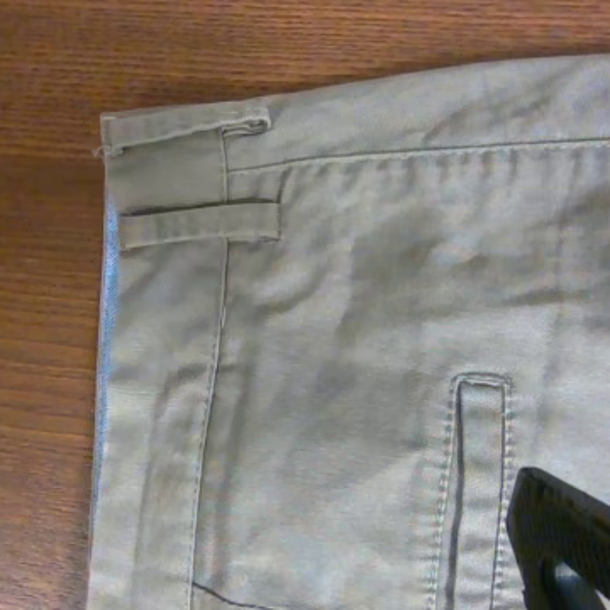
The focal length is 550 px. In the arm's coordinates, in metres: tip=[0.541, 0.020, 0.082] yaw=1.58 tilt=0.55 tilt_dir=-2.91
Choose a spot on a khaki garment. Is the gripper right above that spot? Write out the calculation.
Khaki garment: pixel (446, 261)
Where the gripper would land: (282, 428)
Offset right in the image ≈ 0.055 m
Offset up in the image ≈ 0.055 m
Image right, in the arm's axes = (cos(yaw), sin(yaw)) = (cos(1.58), sin(1.58)) = (-0.009, 1.000)
Image up, in the arm's axes = (-sin(yaw), cos(yaw)) = (-1.000, -0.009)
Move = offset right · image right + offset up · image up = 0.055 · (-0.009, 1.000) + 0.055 · (-1.000, -0.009) = (-0.055, 0.055) m
New position = tip + move = (0.541, 0.020) + (-0.055, 0.055) = (0.486, 0.075) m
Length of the move = √((-0.055)² + 0.055²) = 0.078 m
Lined up (within 0.02 m)? 0.078 ≥ 0.02, so no
